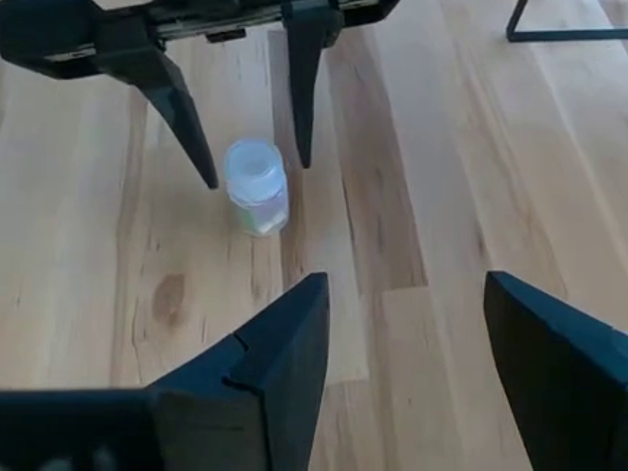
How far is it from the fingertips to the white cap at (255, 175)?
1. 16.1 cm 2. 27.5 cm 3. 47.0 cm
1
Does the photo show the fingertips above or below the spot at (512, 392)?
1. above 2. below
1
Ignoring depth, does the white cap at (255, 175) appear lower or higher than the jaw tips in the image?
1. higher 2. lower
1
